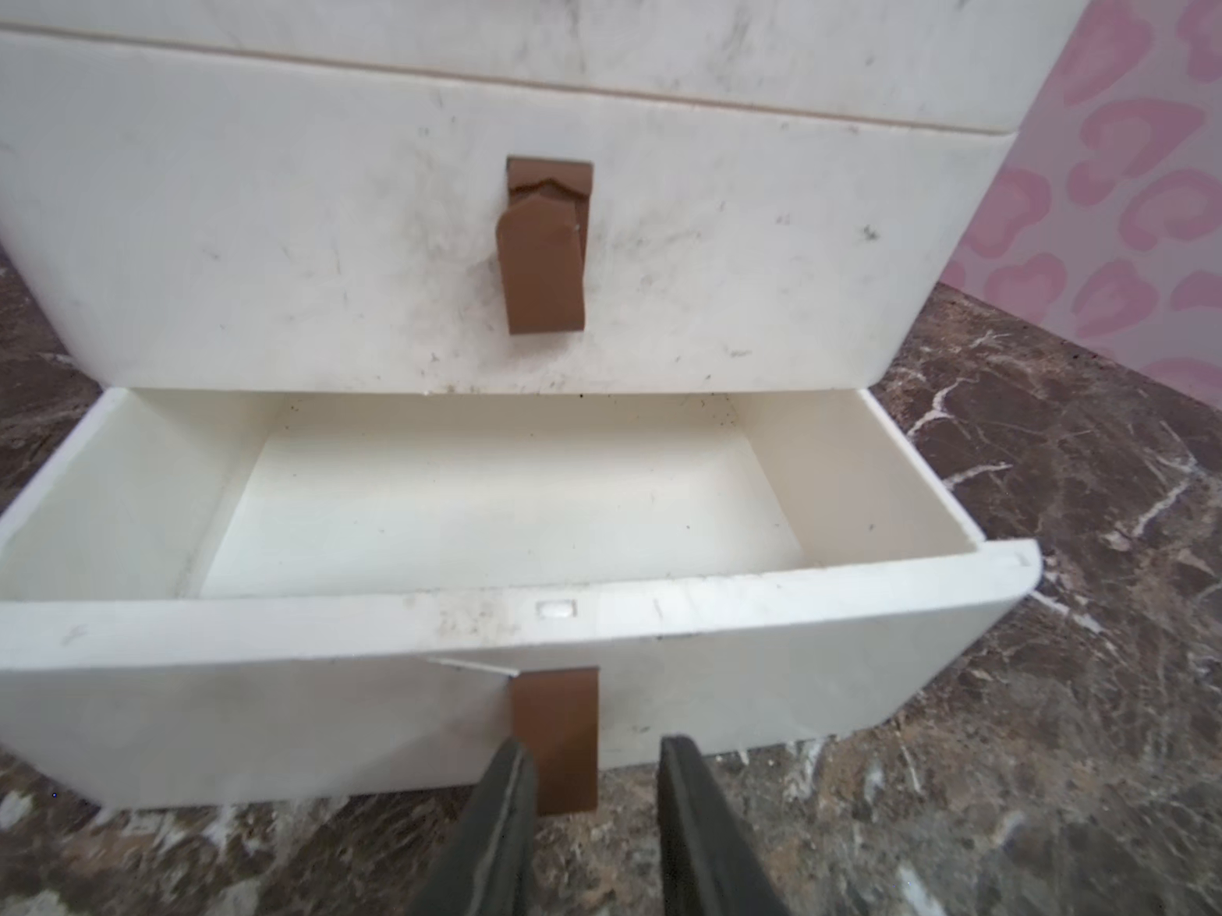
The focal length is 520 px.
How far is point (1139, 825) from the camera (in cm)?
17.0
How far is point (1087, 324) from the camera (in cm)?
47.9
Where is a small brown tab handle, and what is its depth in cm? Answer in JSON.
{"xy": [544, 222], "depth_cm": 12.2}
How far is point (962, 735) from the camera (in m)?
0.184
